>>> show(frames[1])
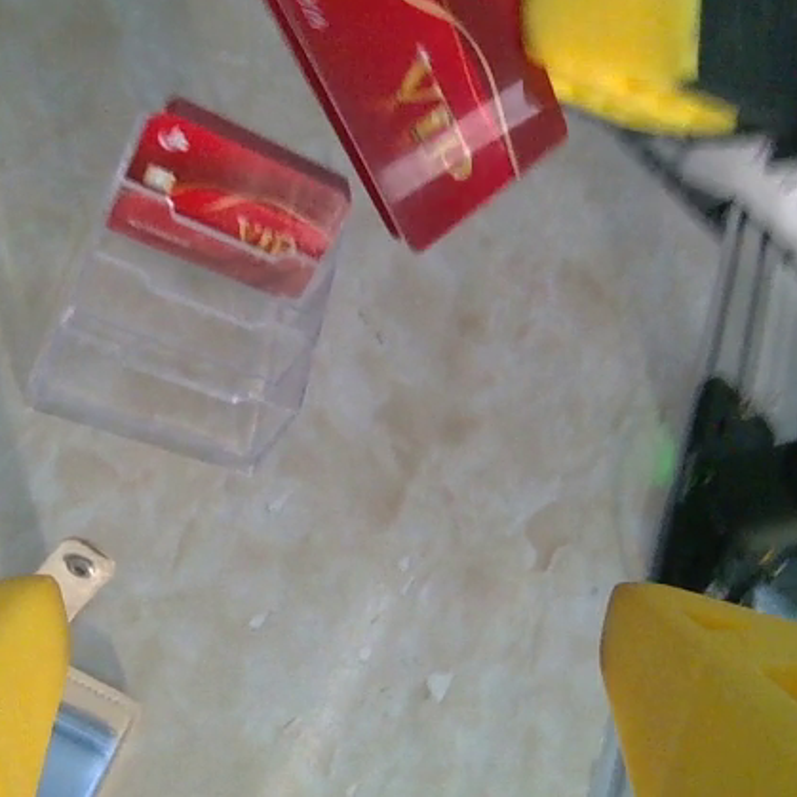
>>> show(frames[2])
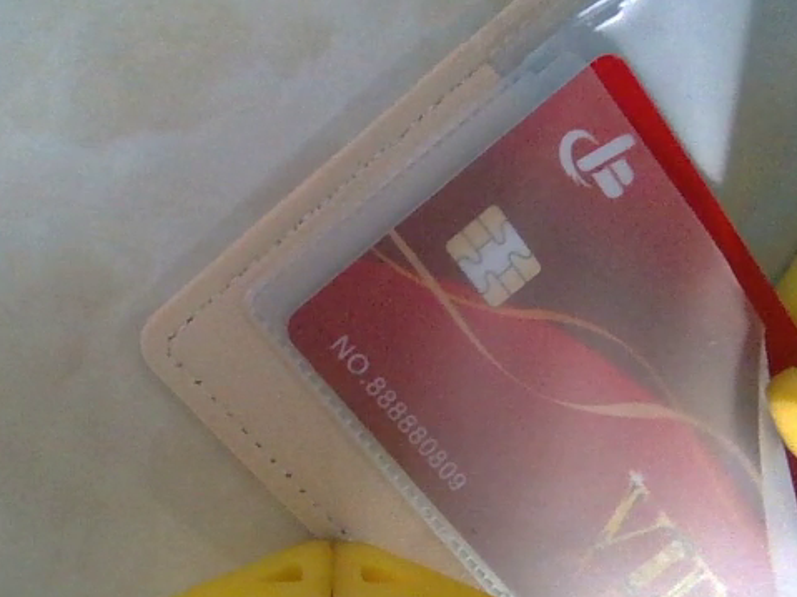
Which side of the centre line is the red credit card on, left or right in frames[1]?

Left.

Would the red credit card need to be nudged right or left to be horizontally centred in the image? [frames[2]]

Left.

